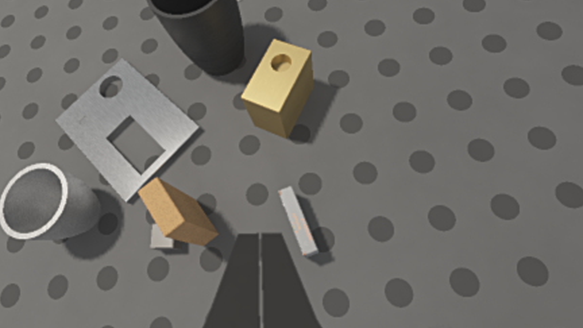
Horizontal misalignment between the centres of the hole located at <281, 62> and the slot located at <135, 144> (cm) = 18.5
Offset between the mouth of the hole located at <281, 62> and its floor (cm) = 1.4
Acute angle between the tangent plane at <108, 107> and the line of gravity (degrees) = 90
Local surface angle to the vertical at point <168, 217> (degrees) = 90
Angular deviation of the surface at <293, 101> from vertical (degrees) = 0
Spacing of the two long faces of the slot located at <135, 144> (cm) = 3.9
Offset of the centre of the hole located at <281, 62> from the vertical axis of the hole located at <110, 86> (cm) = 22.4
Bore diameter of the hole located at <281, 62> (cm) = 2.1
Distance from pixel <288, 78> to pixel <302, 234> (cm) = 14.4
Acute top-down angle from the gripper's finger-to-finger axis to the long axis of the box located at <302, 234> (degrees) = 71
